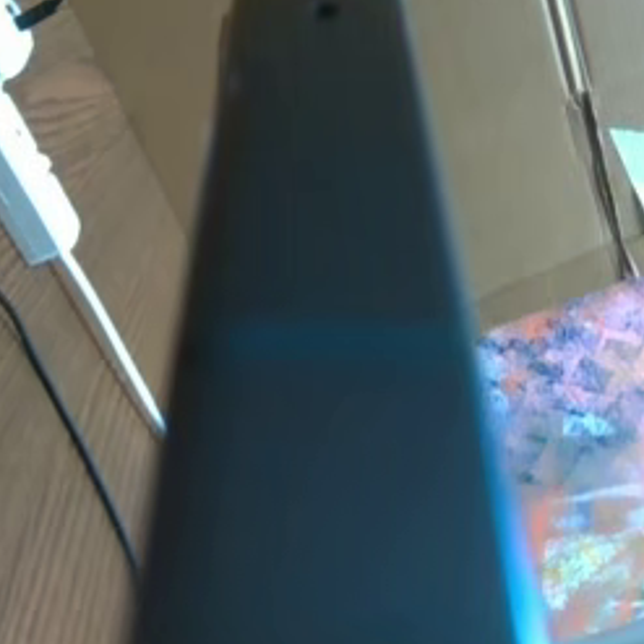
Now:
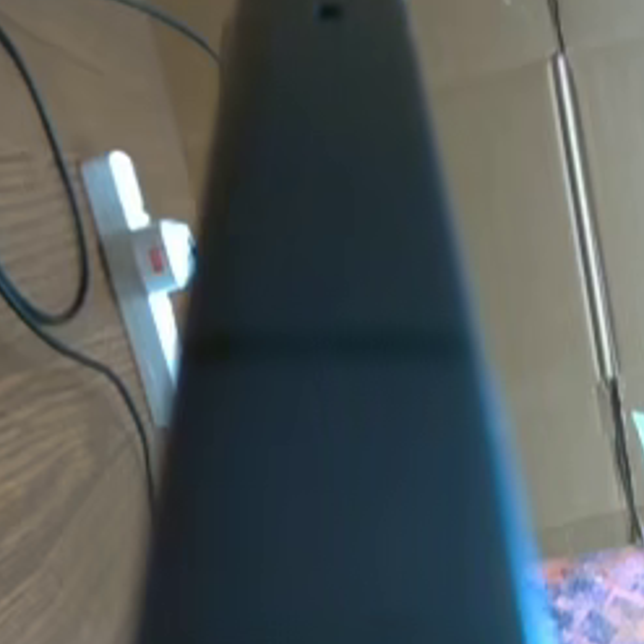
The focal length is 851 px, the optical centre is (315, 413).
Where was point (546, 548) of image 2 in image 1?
[524, 306]
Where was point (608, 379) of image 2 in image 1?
[579, 94]
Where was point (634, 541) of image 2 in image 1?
[624, 276]
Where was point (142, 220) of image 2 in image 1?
out of view
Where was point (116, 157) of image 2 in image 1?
out of view
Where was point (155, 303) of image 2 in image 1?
out of view
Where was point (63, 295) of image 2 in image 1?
out of view
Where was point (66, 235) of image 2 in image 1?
out of view
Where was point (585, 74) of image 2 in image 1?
out of view
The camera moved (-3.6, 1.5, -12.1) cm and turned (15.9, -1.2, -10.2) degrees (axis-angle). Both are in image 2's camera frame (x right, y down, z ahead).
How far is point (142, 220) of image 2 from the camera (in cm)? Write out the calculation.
In image 1: out of view, so can't triangulate
Depth by eye ≈ 62.9 cm
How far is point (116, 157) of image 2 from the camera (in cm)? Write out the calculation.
In image 1: out of view, so can't triangulate
Depth by eye ≈ 60.4 cm
